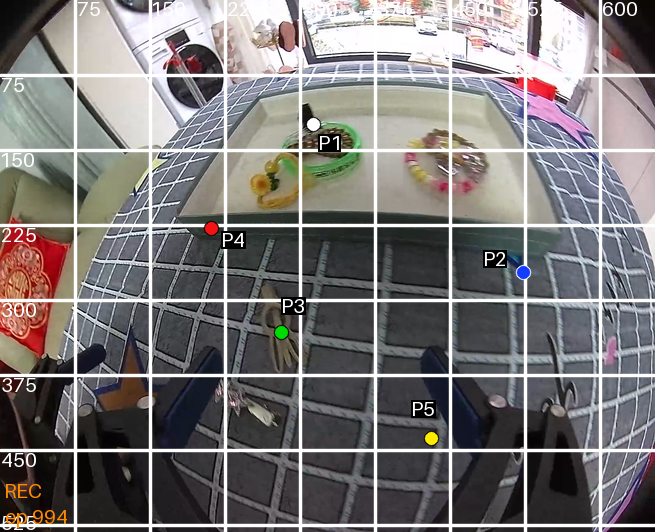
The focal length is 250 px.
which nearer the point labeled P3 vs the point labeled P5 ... the point labeled P5
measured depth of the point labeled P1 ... 214 mm
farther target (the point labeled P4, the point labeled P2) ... the point labeled P4
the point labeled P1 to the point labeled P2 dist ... 224 mm
